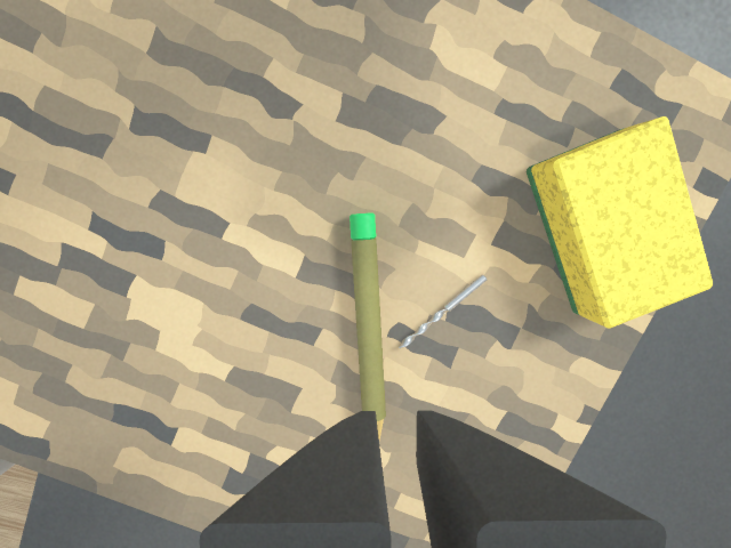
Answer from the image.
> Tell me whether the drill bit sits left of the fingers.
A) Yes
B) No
B
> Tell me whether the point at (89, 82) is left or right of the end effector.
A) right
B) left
B
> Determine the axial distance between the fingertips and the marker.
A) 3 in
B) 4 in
B
